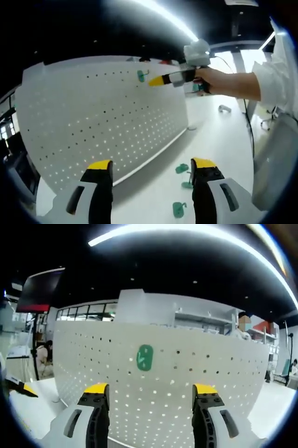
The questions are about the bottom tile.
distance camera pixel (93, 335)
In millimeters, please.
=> Looks like 195 millimeters.
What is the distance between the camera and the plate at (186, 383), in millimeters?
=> It's roughly 146 millimeters from the lens.
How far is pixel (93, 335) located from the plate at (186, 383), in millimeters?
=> About 210 millimeters, straight-line.
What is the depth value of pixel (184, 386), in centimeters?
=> 14.6 centimeters or so.
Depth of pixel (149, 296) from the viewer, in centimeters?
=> Pixel (149, 296) sits about 269.5 centimeters away.
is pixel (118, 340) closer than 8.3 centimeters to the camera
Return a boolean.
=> False
